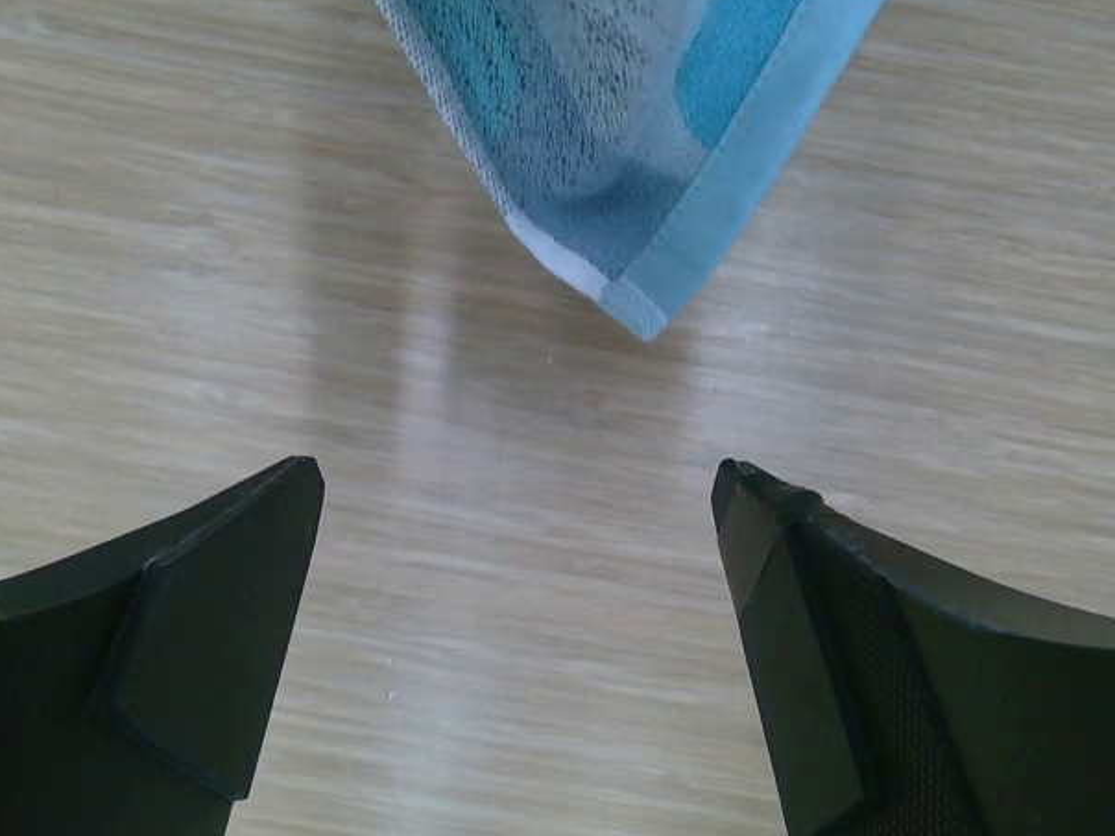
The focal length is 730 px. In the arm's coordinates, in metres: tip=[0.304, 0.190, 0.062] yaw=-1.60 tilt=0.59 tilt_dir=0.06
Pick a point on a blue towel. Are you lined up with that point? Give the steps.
Blue towel: pixel (628, 96)
Where the gripper would land: (527, 412)
Offset right in the picture ≈ 0.023 m
Offset up in the picture ≈ 0.078 m
Picture right, in the arm's axes = (cos(yaw), sin(yaw)) = (cos(-1.60), sin(-1.60)) = (-0.029, -1.000)
Picture up, in the arm's axes = (-sin(yaw), cos(yaw)) = (1.000, -0.029)
Move = offset right × picture right + offset up × picture up = 0.023 × (-0.029, -1.000) + 0.078 × (1.000, -0.029) = (0.077, -0.025) m
Target = tip + move = (0.304, 0.190) + (0.077, -0.025) = (0.381, 0.165) m
Distance to move = √(0.077² + (-0.025)²) = 0.081 m
Lined up (within 0.02 m)? 0.081 ≥ 0.02, so no
